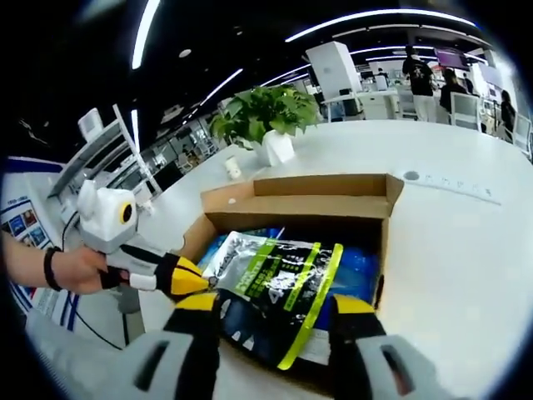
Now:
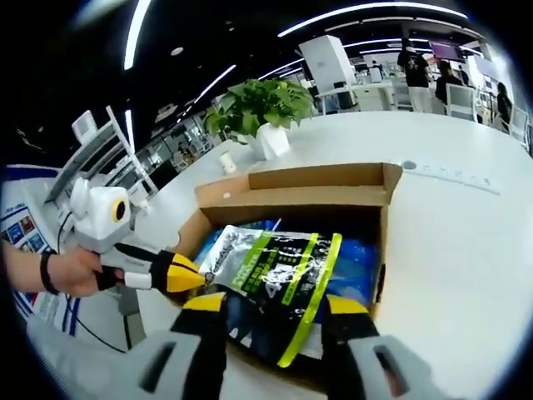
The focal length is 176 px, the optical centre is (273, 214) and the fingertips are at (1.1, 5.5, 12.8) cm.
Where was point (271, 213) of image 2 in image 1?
[275, 221]
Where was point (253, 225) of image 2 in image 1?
[257, 232]
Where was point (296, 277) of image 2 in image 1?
[298, 284]
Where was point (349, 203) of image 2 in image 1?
[351, 215]
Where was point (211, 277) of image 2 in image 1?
[214, 282]
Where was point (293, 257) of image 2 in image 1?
[296, 265]
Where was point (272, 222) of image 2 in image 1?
[276, 231]
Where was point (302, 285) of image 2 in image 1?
[304, 292]
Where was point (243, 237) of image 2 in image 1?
[247, 243]
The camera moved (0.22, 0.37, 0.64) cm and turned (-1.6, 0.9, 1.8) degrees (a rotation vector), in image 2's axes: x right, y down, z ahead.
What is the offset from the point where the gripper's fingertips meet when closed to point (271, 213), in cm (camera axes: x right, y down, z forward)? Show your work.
Match in image 1: (275, 221)
Lens distortion: small
Without the rotation = (275, 221) rotated by (1.6, -0.9, -1.8) degrees = (272, 216)
Disparity in y = 216 - 213 = 3 px, too small to triangulate
Depth by eye ≈ 21.8 cm
Right of the camera ≈ -0.4 cm
Down from the camera ≈ -0.1 cm
Offset = (right, down, depth) - fingertips = (-0.4, -0.1, 21.8) - (1.1, 5.5, 12.8) = (-1.5, -5.6, 9.0) cm
Between the fingers? no
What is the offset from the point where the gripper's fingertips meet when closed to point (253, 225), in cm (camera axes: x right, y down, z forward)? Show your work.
Match in image 1: (257, 232)
Lens distortion: small
Without the rotation = (257, 232) rotated by (1.6, -0.9, -1.8) degrees = (255, 228)
Disparity in y = 228 - 225 = 3 px, too small to triangulate
Depth by eye ≈ 23.6 cm
Right of the camera = (x - centre x) * depth / focal length = (253 - 273) * 23.6 / 176 = -2.7 cm
Down from the camera = (y - centre y) * depth / focal length = (225 - 214) * 23.6 / 176 = 1.5 cm
Offset = (right, down, depth) - fingertips = (-2.7, 1.5, 23.6) - (1.1, 5.5, 12.8) = (-3.8, -4.0, 10.8) cm
Between the fingers? no
